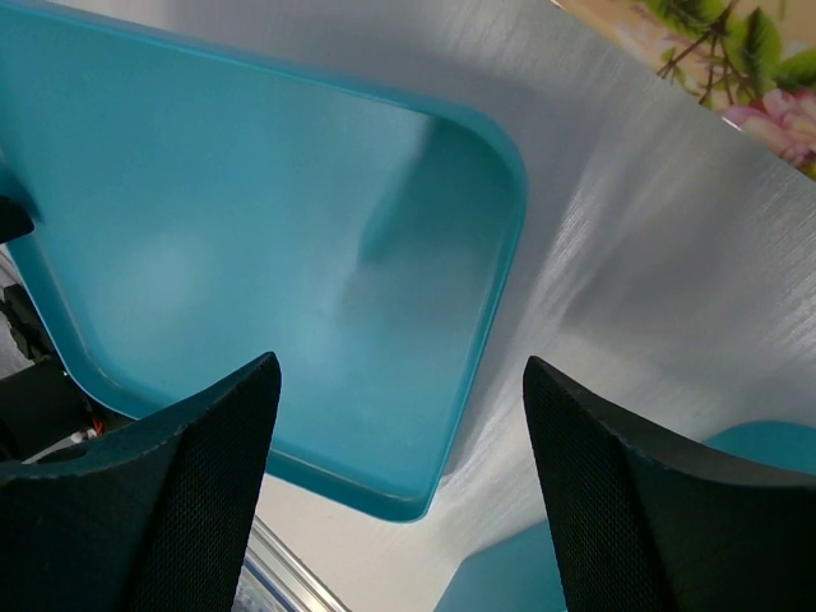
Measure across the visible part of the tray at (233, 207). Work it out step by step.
Real span ≈ 18.1 cm
Edge pixels: (28, 208), (487, 329)
Apparent span = √((487 - 28)² + (329 - 208)²) = 475 px
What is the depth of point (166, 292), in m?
0.20
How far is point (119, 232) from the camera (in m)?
0.19
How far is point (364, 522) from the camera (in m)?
0.27
